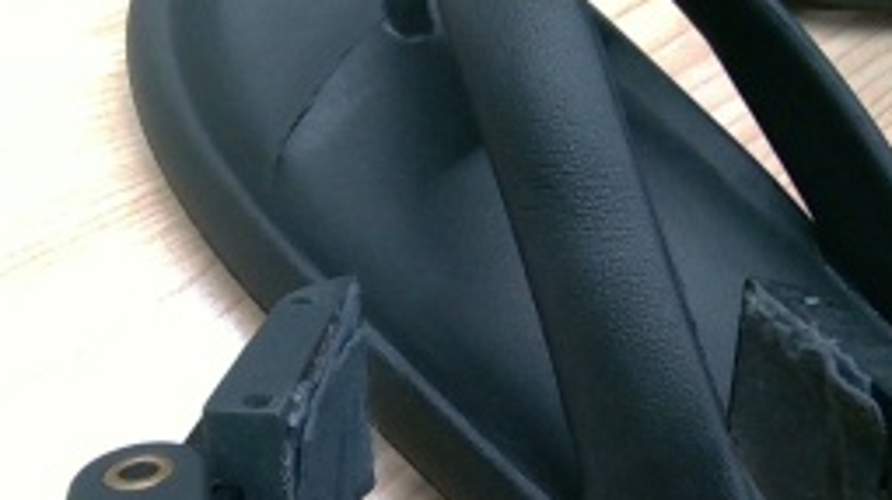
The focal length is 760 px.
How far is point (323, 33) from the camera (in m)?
0.177
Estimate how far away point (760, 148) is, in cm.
21.6
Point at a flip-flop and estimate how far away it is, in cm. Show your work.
Position in the image: (421, 138)
Endpoints: (417, 468), (830, 75)
Size in the image = √((830 − 417)² + (468 − 75)²) = 570 px
Physical size ≈ 11.8 cm
Distance from the camera = focal length × physical size ÷ size in the image = 760 × 11.8 ÷ 570 = 15.7 cm
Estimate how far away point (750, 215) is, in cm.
17.5
